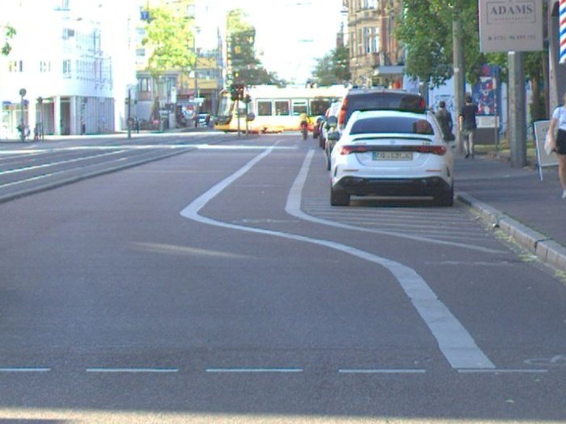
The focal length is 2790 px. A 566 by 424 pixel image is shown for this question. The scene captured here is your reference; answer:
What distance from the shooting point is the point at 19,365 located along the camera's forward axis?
1597 centimetres

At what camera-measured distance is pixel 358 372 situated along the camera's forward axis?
51.3 ft

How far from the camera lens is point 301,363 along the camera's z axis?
16182mm

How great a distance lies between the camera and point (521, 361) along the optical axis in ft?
53.9

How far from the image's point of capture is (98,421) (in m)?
12.9

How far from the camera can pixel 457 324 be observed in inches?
755
